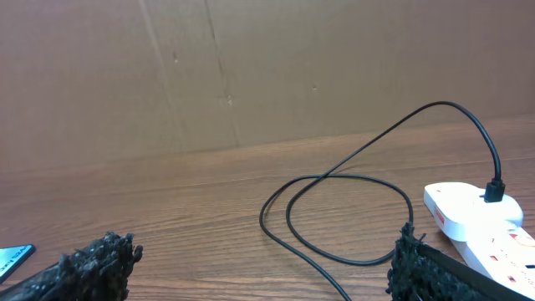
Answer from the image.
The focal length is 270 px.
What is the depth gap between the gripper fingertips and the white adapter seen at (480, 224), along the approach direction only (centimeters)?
about 14.0 cm
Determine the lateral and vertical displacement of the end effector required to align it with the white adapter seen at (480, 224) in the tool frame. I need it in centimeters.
21.1 cm right, 10.6 cm down
